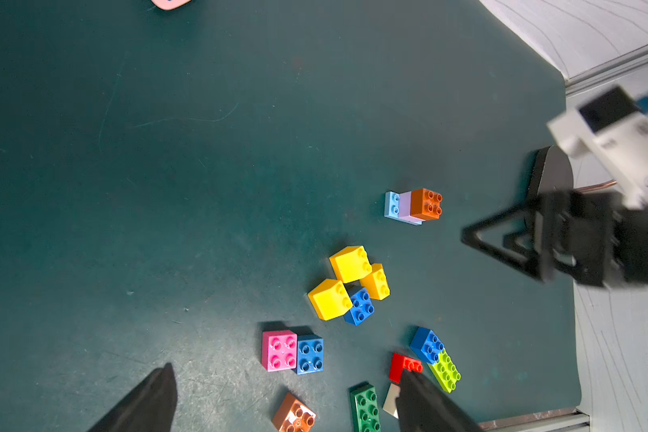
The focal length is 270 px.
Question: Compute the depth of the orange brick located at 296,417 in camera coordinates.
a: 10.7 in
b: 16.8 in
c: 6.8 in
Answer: a

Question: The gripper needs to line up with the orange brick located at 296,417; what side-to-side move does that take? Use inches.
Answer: Right: 0.3 in

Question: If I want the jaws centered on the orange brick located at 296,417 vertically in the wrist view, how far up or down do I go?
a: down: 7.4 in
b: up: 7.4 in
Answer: a

